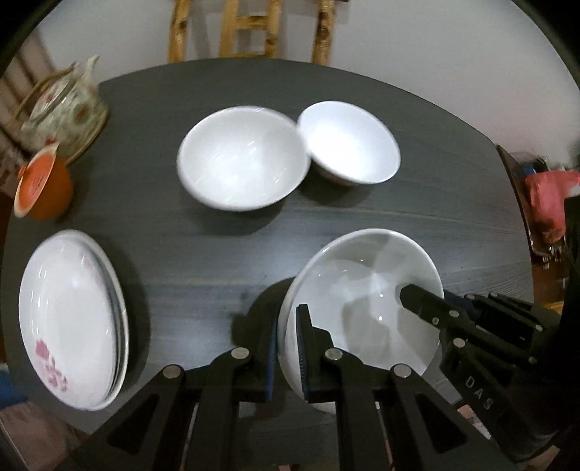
1. In this picture, how far from the camera is the point at <151, 172>?
20.8 cm
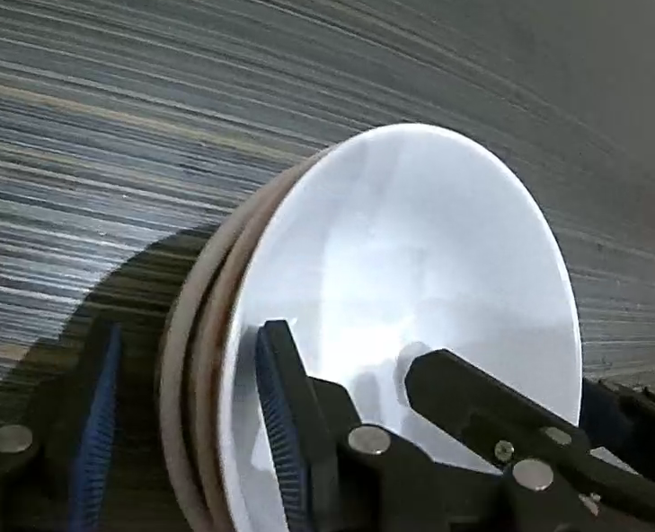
2. In this picture, how far from the camera is the point at <42, 281>?
14.0 cm
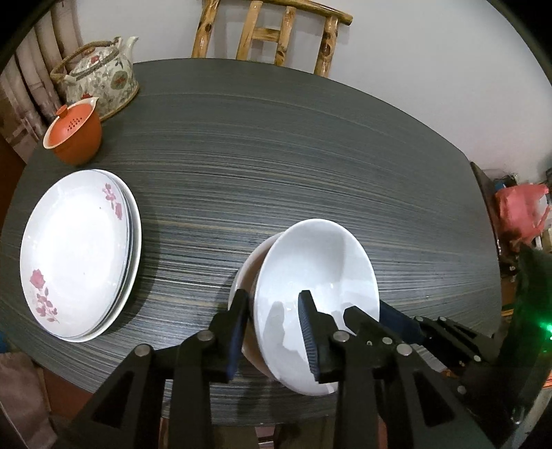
3. In this picture, how far from the camera is the point at <243, 231>?
21.7 cm
